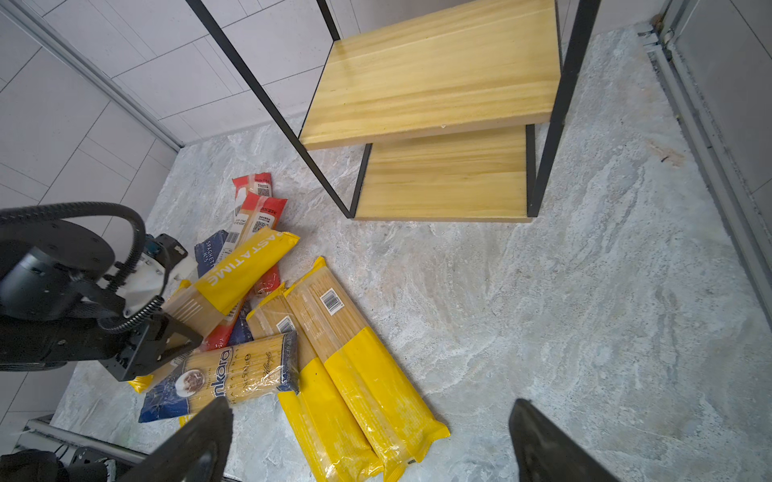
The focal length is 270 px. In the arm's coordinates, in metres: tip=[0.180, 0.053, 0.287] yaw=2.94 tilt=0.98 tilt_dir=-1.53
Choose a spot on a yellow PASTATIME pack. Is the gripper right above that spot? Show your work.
Yellow PASTATIME pack: at (242, 271)
Spot straight below the gripper: (451, 407)
Error right in the picture ≈ -0.315 m
Error up in the picture ≈ 0.186 m
Picture right, in the arm's axes = (cos(yaw), sin(yaw)) = (cos(2.94), sin(2.94)) = (-0.980, 0.200)
Picture up, in the arm's axes = (-sin(yaw), cos(yaw)) = (-0.200, -0.980)
Move = error right × picture right + error up × picture up = -0.315 × (-0.980, 0.200) + 0.186 × (-0.200, -0.980) = (0.271, -0.245) m
New position = tip + move = (0.180, 0.053) + (0.271, -0.245) = (0.451, -0.192) m
Length of the move = √(0.271² + (-0.245)²) = 0.365 m
Lined up (within 0.02 m)? 0.365 ≥ 0.02, so no
